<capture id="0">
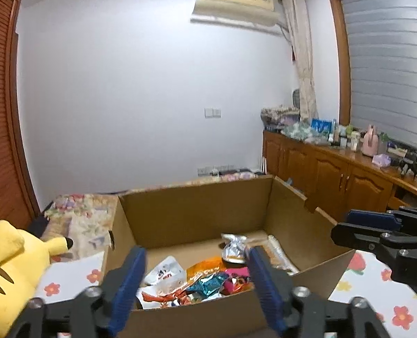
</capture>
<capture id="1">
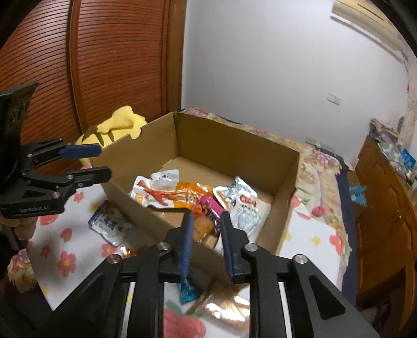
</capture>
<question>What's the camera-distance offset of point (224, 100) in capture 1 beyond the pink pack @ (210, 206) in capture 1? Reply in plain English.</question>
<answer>My estimate is 1.69 m.</answer>
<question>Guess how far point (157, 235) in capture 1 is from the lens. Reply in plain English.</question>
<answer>Close to 0.22 m.</answer>
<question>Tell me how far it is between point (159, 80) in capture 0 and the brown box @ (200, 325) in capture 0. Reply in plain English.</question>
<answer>Approximately 1.95 m.</answer>
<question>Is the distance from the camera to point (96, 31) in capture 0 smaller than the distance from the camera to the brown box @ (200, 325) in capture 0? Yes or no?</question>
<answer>no</answer>
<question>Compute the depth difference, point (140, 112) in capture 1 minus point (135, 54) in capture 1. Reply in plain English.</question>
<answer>My estimate is 0.28 m.</answer>
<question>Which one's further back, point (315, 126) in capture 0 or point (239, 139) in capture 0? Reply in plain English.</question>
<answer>I'd go with point (239, 139) in capture 0.</answer>
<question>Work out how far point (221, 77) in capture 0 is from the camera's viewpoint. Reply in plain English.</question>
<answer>1.97 m from the camera.</answer>
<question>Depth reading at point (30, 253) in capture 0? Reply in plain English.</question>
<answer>About 0.41 m.</answer>
